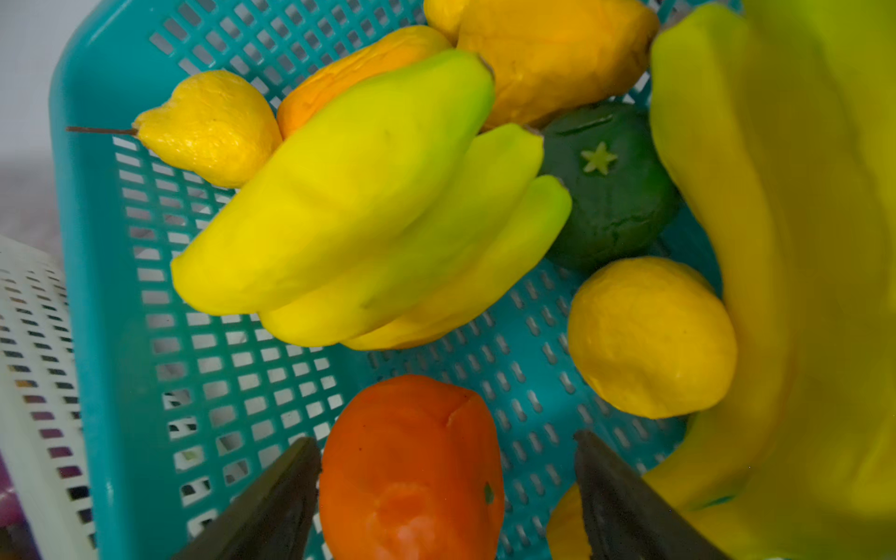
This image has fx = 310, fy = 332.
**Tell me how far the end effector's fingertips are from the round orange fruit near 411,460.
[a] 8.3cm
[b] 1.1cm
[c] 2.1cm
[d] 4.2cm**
[b]

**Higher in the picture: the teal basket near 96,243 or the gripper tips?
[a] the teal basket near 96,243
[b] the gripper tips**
[a]

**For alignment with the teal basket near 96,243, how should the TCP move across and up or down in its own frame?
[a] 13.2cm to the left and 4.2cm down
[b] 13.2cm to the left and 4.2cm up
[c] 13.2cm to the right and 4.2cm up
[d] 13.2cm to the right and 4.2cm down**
[b]

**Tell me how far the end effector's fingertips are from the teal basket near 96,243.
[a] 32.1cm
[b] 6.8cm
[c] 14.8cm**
[c]

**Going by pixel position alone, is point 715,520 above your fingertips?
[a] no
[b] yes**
[a]

